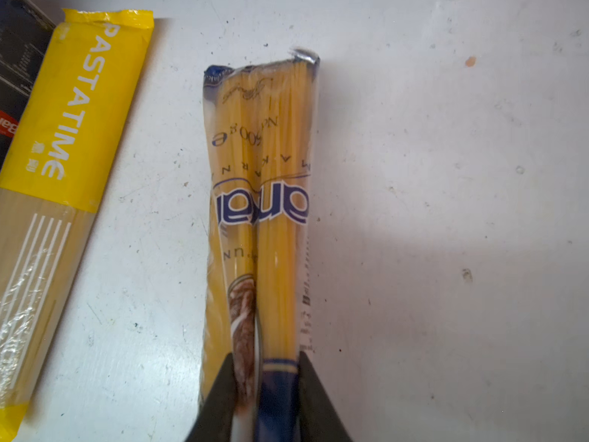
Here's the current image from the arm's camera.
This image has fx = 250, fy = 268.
Input: Could you estimate how far the blue-ended bag at (267, 192) is from the camera (centimeters)? Round it. Digits only.
Output: 10
Input: Estimate, in the real 3D scene, the distance from the surface at (71, 190) to the blue-ended bag at (267, 192). Report lengths in centimeters. Round it. Digits only.
Output: 17
Input: What is the distance between the camera and the surface at (446, 246) (centimeters)? Round it. Digits only.
Output: 17
Input: distance camera the surface at (225, 36)
Report lengths in centimeters. Round it. Digits only.
Output: 21
Input: distance camera the surface at (524, 283)
Report lengths in centimeters. Round it. Digits only.
Output: 17
Input: Is the surface at (261, 17) less than 40 cm away from where the picture was taken?
Output: yes
